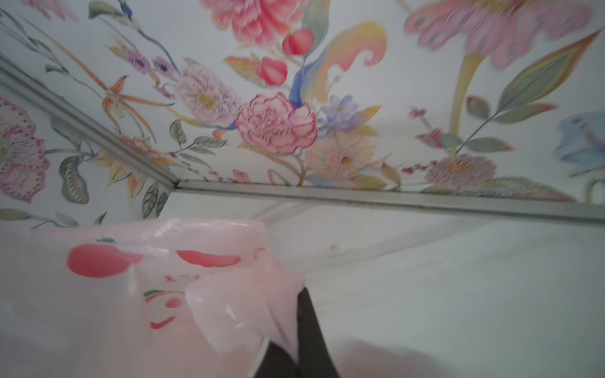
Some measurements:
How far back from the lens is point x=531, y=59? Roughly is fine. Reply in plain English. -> Point x=531, y=59 sits about 20 cm away.
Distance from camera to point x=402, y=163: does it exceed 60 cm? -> no
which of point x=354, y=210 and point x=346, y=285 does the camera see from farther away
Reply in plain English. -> Point x=354, y=210 lies farther out.
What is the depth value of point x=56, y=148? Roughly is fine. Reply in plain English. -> Approximately 45 cm.
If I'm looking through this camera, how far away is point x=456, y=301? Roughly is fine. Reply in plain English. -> 29 cm, roughly.
